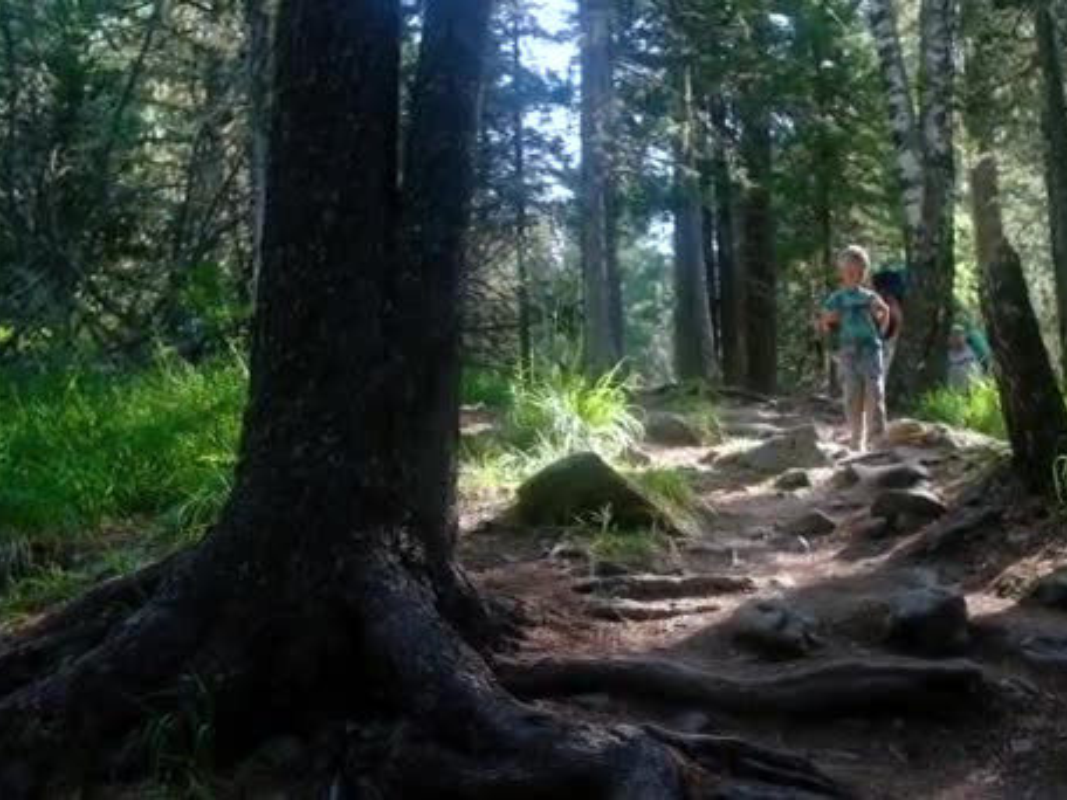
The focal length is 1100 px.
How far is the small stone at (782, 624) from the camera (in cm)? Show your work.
Edge pixels: (734, 615), (821, 644)
True size ≈ 41.9 cm
Size in the image = √((821 - 734)² + (644 - 615)²) = 92 px
Depth = focal length · true size / size in the image = 1100 · 41.9 / 92 = 501.0 cm
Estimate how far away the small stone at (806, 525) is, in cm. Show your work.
Edge pixels: (782, 529), (836, 522)
True size ≈ 36.5 cm
Size in the image = √((836 - 782)² + (529 - 522)²) = 54 px
Depth = focal length · true size / size in the image = 1100 · 36.5 / 54 = 743.5 cm
